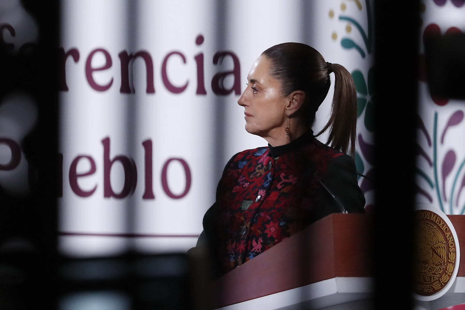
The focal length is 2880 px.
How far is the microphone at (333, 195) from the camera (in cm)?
671.1
